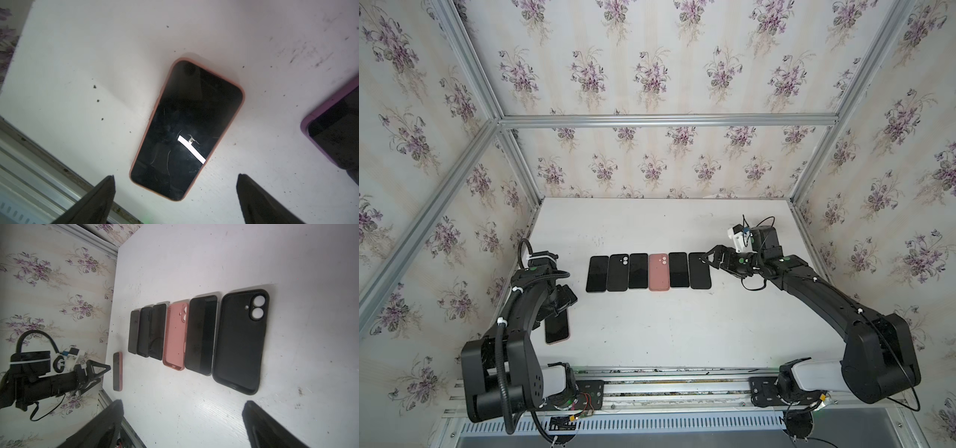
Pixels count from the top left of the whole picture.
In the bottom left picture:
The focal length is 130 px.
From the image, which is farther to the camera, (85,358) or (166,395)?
(85,358)

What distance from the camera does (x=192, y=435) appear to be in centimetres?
26.3

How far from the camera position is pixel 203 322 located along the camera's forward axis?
0.258 m

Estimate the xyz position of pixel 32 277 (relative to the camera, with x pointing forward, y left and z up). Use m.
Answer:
(0.514, 0.611, 0.219)

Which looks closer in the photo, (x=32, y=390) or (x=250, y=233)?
(x=250, y=233)

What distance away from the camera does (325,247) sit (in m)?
0.154

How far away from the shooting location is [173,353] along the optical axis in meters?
0.316

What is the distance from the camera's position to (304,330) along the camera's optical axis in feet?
0.524

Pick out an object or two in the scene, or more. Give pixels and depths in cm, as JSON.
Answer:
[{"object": "empty black case", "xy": [241, 342], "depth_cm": 20.8}]

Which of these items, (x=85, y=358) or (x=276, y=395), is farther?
(x=85, y=358)

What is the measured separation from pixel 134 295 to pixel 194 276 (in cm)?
30.1

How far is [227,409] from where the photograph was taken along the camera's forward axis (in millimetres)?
217

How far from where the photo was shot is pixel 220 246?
252 mm

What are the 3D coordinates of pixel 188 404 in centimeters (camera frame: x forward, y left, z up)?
(27.5, -1.5, -14.2)

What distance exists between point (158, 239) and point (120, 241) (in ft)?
1.190

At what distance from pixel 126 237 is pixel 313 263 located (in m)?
0.717

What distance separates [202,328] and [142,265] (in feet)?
1.207

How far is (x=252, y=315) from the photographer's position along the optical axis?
0.201 meters
